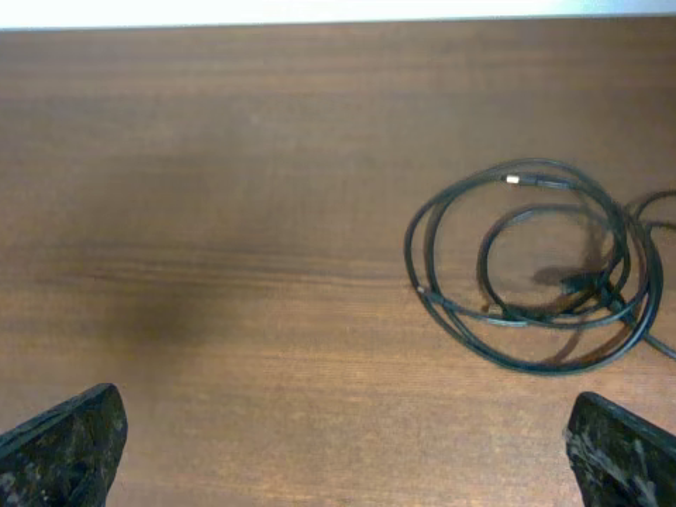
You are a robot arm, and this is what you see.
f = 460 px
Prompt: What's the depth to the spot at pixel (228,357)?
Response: about 40.8 centimeters

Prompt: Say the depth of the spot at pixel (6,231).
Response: about 49.7 centimeters

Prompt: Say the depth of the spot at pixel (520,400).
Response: about 37.1 centimeters

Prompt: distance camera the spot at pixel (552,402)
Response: about 36.9 centimeters

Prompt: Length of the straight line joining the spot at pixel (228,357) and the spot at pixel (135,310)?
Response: about 10.7 centimeters

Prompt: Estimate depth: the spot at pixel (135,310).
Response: about 43.8 centimeters

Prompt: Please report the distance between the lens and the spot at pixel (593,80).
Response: about 55.6 centimeters

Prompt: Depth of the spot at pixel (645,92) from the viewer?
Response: about 54.0 centimeters

